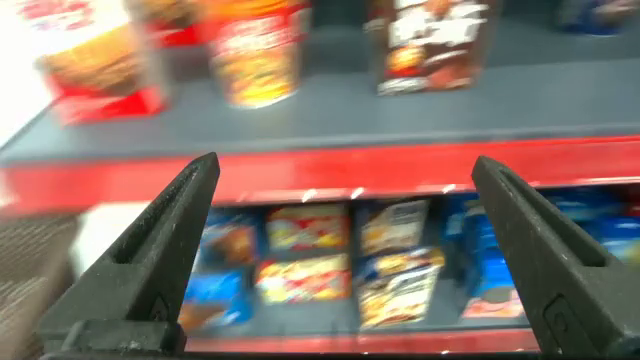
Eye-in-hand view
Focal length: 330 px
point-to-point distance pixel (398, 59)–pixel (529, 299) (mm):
263
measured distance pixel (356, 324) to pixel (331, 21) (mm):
497
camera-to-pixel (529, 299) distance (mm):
91
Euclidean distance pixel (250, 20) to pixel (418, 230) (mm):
459
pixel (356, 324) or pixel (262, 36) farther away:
pixel (356, 324)
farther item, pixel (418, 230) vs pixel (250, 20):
pixel (418, 230)
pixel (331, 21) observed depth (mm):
483
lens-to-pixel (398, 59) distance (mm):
309
